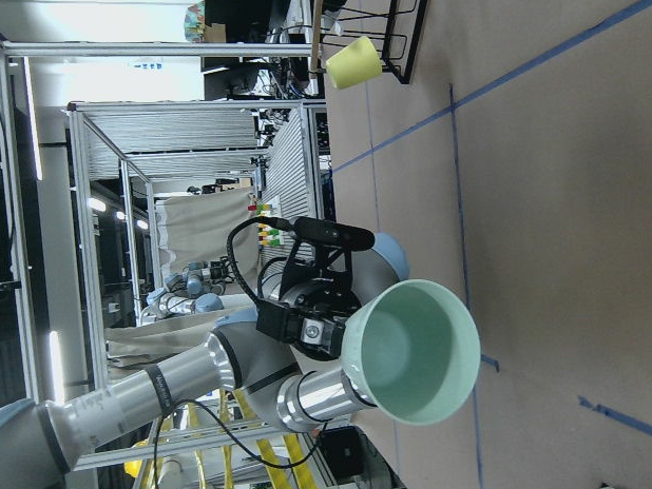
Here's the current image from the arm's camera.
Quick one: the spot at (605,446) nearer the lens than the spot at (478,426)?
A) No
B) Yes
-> B)
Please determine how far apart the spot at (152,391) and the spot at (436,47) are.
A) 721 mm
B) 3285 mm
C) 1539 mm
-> A)
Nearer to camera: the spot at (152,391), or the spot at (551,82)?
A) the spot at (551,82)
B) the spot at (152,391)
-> A)
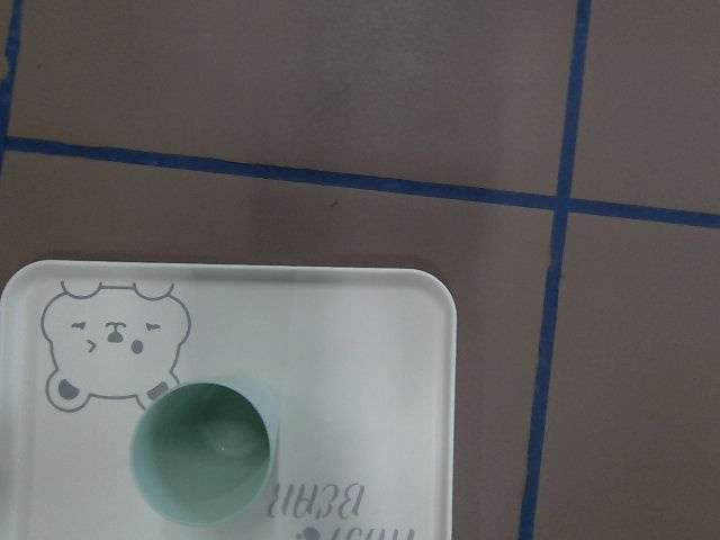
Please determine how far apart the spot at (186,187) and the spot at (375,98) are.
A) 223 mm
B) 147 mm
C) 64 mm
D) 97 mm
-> B)
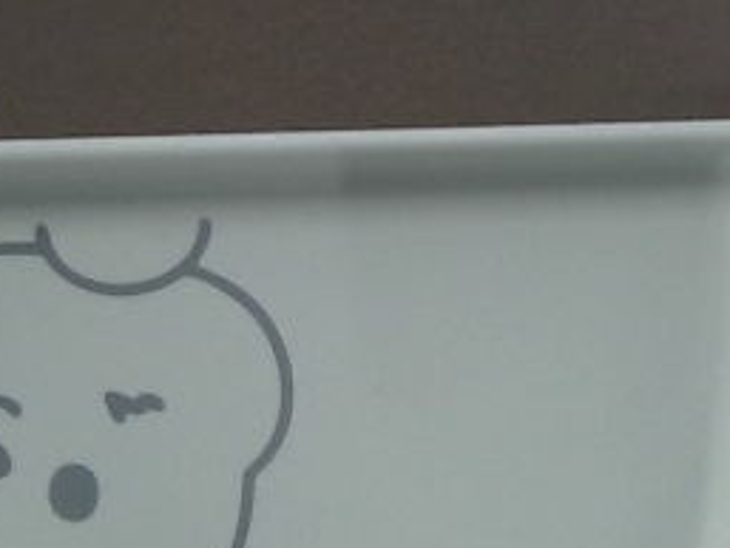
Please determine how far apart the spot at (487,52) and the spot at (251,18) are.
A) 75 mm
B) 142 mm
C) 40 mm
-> C)
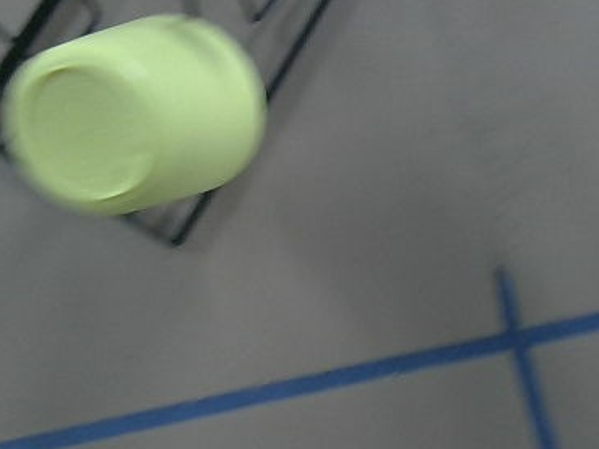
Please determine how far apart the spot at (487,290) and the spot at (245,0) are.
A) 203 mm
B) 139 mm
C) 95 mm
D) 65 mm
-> A)
